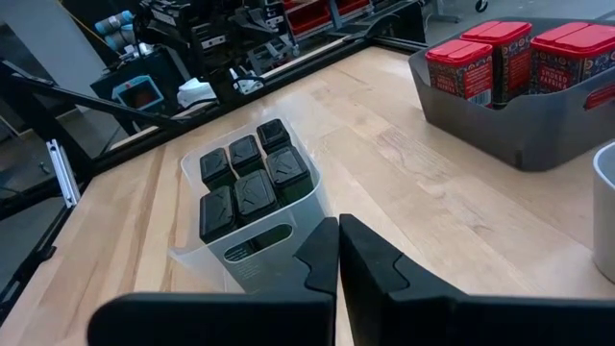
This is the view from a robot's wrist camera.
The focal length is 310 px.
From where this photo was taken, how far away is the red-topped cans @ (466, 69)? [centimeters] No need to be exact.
32cm
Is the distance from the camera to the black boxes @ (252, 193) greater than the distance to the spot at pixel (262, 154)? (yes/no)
no
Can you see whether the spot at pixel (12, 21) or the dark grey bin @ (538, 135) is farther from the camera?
the spot at pixel (12, 21)
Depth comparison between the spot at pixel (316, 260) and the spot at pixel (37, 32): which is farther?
the spot at pixel (37, 32)
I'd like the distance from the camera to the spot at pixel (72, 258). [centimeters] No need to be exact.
45cm
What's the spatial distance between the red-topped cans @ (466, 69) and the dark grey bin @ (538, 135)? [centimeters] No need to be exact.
11cm
